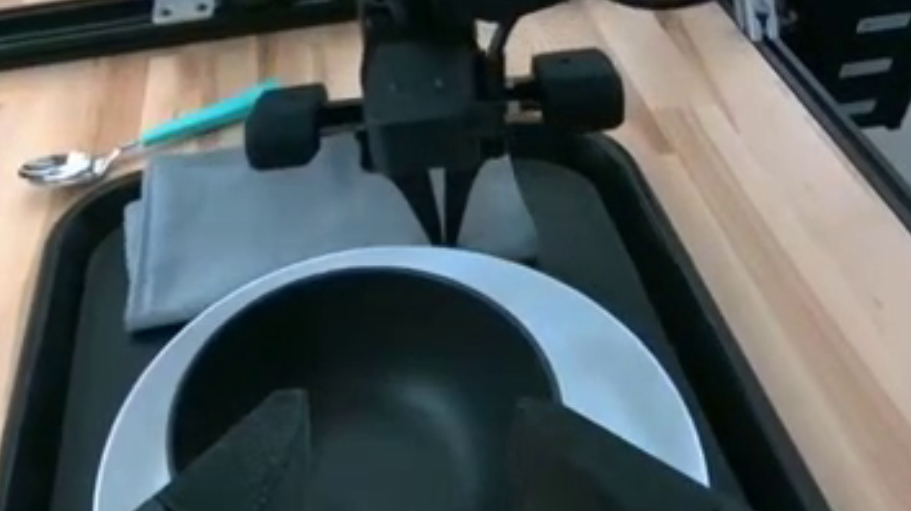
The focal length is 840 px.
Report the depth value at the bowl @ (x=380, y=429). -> 15.5 inches
